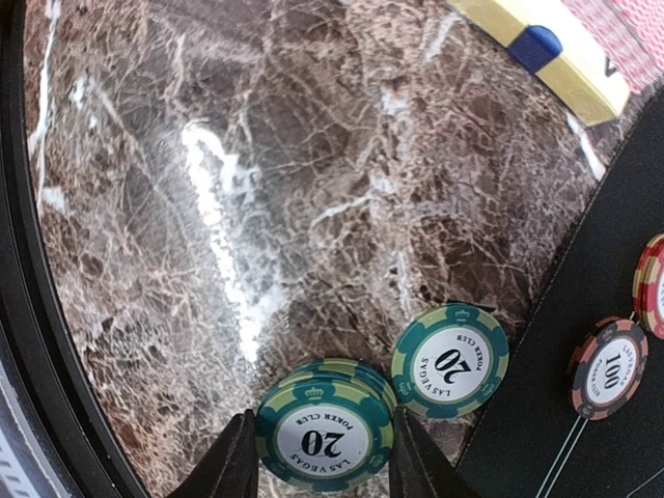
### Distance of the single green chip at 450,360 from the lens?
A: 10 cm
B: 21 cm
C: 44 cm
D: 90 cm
A: 10 cm

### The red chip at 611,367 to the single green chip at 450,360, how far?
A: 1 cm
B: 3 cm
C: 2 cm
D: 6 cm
D: 6 cm

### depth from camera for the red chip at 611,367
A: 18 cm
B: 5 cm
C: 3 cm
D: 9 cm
D: 9 cm

